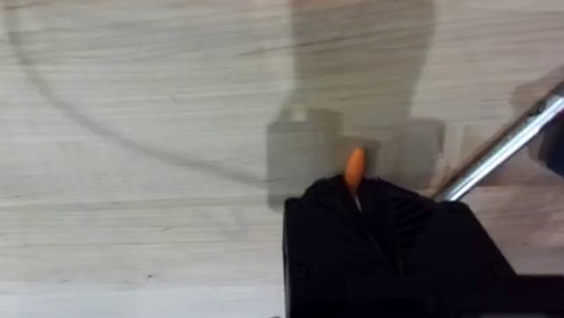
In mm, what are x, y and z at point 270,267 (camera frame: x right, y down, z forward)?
(-7, 82, 251)

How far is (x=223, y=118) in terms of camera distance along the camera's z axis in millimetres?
185

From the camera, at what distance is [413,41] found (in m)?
0.164

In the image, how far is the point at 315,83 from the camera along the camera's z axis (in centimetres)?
17.5

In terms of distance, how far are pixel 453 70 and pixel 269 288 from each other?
0.205 m

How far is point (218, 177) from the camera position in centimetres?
20.6

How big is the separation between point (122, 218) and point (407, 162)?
195 millimetres

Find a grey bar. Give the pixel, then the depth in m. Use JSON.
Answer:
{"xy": [502, 145], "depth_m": 0.193}

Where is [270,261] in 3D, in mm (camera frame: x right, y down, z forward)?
(-7, 76, 247)

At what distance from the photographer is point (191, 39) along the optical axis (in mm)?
162

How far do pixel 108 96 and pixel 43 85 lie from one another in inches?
1.33

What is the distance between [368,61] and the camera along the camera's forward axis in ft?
0.554

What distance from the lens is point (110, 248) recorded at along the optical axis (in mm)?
237

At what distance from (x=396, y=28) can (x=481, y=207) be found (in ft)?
0.464

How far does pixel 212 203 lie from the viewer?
0.710ft

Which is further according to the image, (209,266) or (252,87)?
(209,266)

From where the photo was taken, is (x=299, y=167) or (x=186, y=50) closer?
(x=186, y=50)

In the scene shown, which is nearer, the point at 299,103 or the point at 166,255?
the point at 299,103
